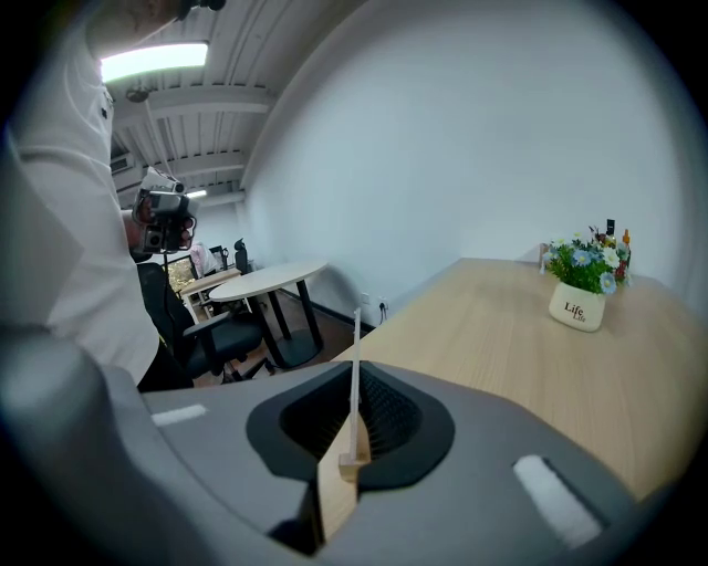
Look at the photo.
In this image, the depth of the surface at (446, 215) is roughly 75.8 cm.
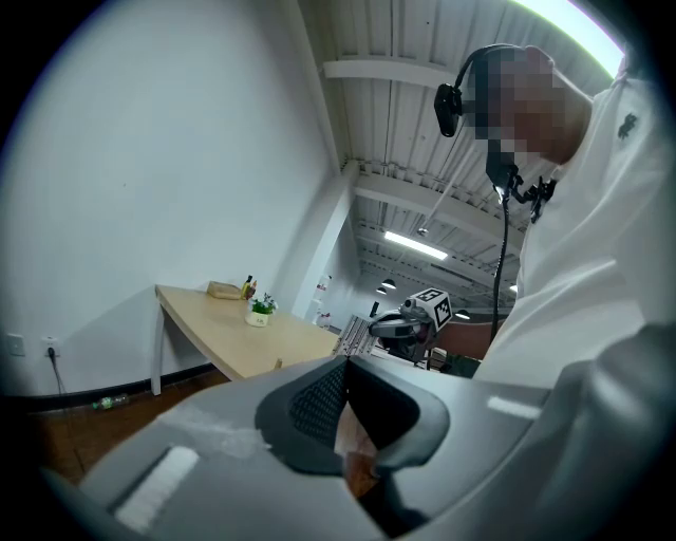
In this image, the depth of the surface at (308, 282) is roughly 196.9 cm.
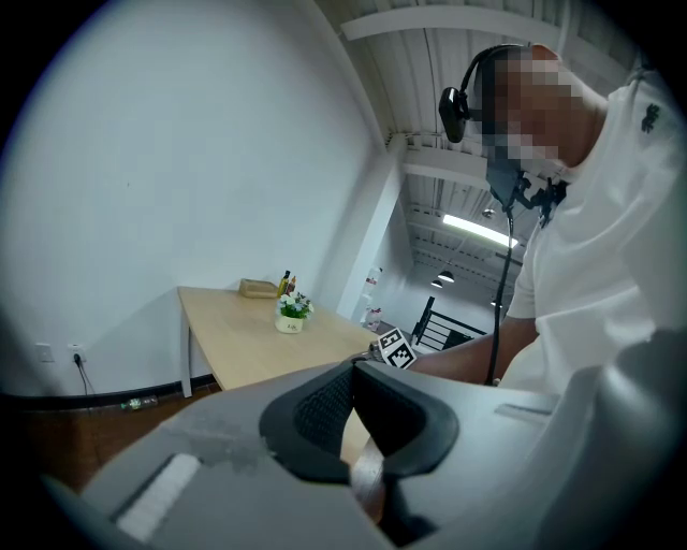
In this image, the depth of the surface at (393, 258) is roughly 361.3 cm.
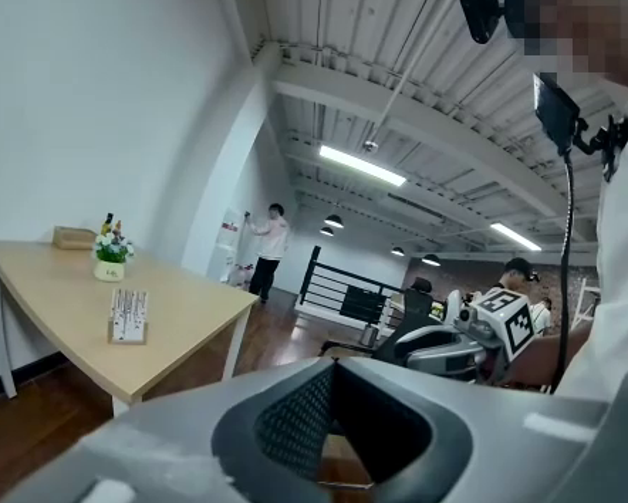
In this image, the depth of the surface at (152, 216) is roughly 141.2 cm.
